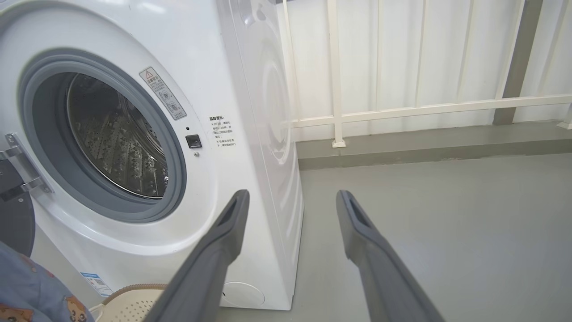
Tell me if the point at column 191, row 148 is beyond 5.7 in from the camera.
yes
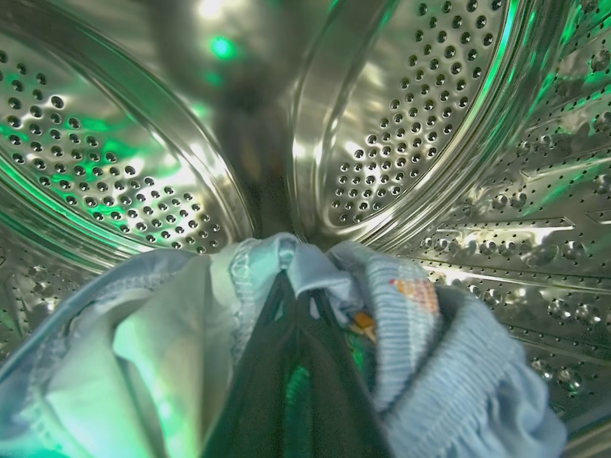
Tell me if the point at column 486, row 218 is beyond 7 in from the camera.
yes
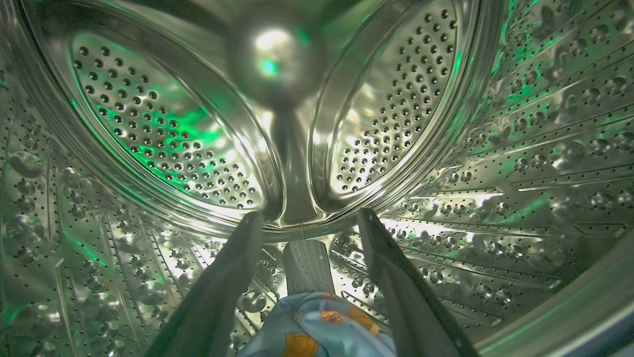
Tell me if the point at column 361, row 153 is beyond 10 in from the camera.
yes
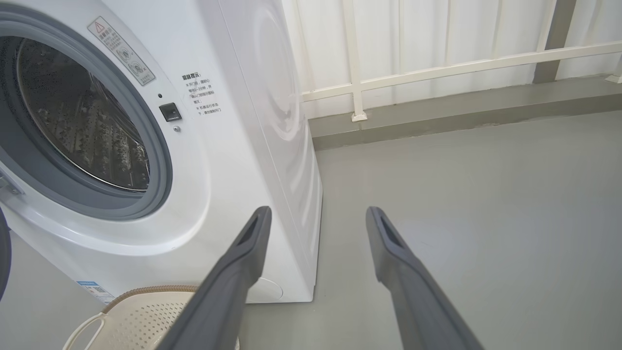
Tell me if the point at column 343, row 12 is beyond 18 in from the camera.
yes
